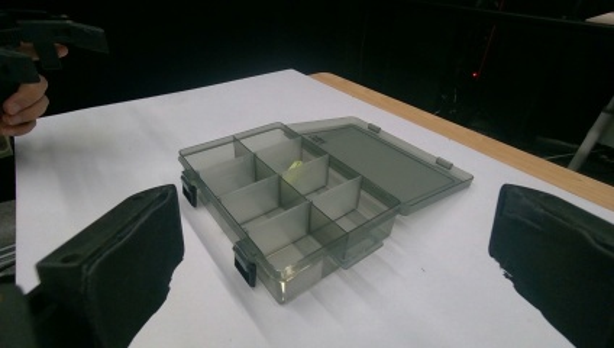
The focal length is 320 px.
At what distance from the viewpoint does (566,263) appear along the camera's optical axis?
0.066 m

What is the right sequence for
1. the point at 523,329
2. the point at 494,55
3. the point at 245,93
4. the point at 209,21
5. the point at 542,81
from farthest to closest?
the point at 494,55 > the point at 542,81 > the point at 209,21 > the point at 245,93 > the point at 523,329

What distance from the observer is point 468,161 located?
16.23 inches

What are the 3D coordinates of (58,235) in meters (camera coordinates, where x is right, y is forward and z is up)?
(-0.227, 0.286, -0.057)

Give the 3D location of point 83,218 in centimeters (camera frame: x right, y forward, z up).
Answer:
(-21.8, 30.6, -4.3)

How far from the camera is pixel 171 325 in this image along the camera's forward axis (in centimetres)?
21.9

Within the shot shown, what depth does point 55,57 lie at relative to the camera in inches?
13.62

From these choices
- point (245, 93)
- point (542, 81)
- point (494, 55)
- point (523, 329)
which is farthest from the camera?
point (494, 55)

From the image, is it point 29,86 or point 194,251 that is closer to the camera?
point 194,251

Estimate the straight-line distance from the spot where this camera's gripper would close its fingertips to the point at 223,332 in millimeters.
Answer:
161

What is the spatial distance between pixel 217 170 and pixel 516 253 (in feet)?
0.911

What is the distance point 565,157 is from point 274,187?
6.411 feet

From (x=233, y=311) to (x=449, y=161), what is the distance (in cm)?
32.3

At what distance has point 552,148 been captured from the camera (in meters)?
1.696

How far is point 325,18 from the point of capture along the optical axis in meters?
1.153

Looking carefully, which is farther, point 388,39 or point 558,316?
point 388,39

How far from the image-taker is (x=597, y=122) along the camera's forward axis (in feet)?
4.215

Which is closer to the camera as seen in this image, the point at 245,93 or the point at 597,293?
the point at 597,293

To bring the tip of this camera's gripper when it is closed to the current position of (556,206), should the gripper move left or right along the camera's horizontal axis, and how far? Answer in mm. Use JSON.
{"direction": "right", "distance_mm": 48}

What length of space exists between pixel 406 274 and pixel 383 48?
4.931 ft

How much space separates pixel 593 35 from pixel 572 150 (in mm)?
991

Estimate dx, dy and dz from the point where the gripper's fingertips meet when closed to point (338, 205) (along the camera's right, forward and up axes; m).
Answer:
(0.021, 0.188, -0.023)

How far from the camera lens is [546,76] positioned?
1424 mm

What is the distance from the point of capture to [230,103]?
0.546 m

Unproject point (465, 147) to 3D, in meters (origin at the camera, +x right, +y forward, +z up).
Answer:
(0.224, 0.443, 0.038)

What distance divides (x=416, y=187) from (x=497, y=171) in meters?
0.122

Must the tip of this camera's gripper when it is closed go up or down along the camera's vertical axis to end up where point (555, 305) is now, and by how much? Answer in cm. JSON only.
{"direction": "down", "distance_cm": 2.2}
